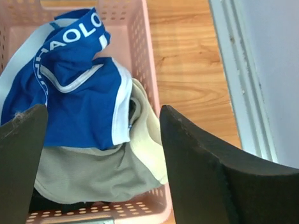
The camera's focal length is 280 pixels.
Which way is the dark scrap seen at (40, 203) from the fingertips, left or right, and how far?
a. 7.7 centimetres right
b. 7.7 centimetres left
b
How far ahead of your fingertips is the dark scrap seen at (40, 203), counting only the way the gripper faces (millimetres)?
7 millimetres
